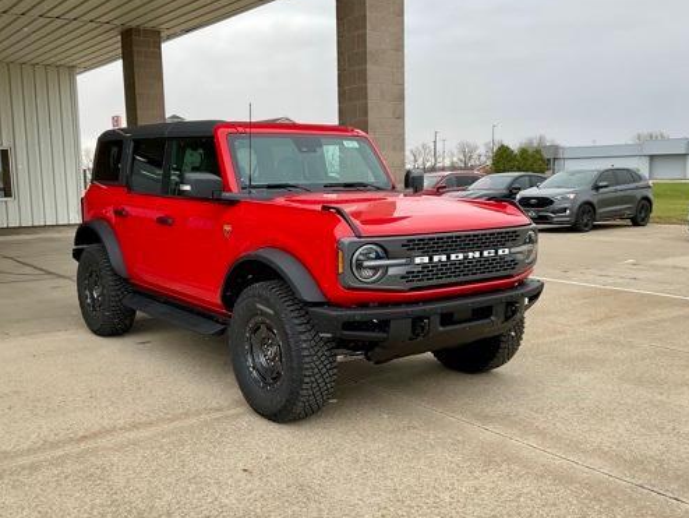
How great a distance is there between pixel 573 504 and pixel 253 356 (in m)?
2.08

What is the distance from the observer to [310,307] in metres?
4.04

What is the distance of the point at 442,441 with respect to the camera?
4009 millimetres

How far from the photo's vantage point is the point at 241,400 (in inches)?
188

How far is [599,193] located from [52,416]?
15456 mm

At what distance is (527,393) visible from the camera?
4.92 metres

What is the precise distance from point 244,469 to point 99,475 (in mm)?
729

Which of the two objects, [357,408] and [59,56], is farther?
[59,56]

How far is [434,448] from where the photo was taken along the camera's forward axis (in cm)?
391

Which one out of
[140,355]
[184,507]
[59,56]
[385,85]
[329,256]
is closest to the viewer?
[184,507]

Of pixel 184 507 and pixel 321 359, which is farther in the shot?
pixel 321 359

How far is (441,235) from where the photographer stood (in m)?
4.15

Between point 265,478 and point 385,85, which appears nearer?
point 265,478

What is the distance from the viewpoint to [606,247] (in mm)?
13721

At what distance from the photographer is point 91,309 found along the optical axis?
6782mm

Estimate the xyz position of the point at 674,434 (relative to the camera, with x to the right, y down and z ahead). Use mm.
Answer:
(1882, 1005, 4123)

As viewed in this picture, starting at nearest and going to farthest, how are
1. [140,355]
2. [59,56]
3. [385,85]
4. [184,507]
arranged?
[184,507], [140,355], [385,85], [59,56]

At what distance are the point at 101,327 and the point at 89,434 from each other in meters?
2.60

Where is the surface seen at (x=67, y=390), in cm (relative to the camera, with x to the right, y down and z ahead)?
(-197, 93, 501)

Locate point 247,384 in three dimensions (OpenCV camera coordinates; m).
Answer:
(-0.61, 0.79, 4.46)

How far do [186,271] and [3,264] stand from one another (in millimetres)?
9084

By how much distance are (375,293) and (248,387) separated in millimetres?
1098

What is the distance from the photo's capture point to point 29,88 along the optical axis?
21.4 meters
